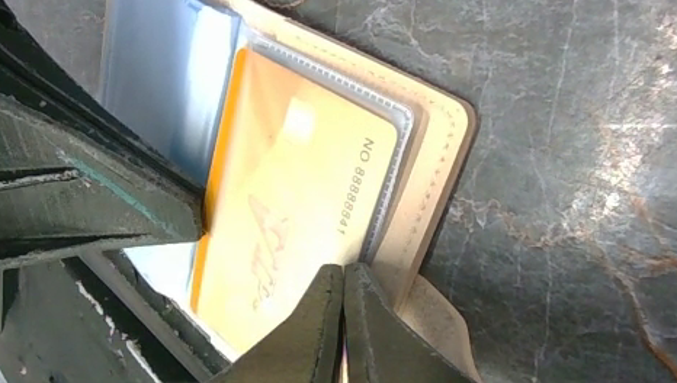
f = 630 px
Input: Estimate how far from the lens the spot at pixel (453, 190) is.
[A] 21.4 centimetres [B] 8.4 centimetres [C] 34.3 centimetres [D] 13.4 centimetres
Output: D
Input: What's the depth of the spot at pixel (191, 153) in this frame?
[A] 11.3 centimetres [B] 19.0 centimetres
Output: B
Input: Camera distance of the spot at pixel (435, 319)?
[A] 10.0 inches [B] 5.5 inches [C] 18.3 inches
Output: B
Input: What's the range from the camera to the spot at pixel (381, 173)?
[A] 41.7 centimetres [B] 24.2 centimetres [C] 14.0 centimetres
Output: C
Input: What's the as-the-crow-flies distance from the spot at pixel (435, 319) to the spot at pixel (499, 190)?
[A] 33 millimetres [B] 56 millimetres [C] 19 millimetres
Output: A
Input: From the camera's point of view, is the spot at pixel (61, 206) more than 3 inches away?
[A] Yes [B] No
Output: A
